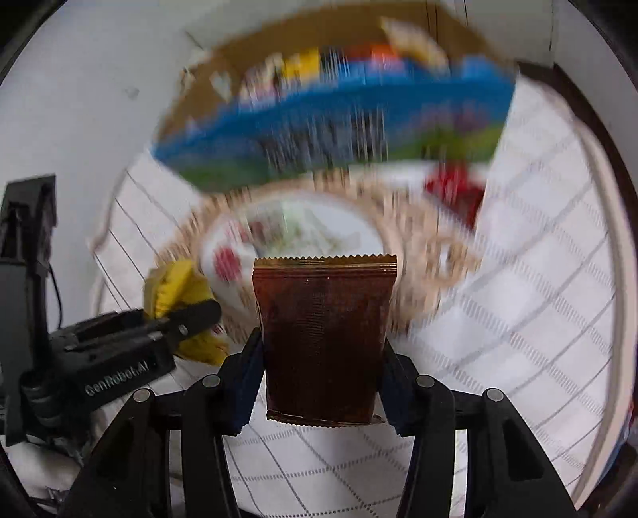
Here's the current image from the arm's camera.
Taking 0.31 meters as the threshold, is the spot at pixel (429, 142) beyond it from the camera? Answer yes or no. no
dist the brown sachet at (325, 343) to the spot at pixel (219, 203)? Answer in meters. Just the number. 0.270
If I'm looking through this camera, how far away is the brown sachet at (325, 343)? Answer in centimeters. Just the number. 9.6
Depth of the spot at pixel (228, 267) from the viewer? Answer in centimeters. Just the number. 28.1
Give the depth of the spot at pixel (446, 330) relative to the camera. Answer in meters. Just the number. 0.199
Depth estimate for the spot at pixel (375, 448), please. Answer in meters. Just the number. 0.190
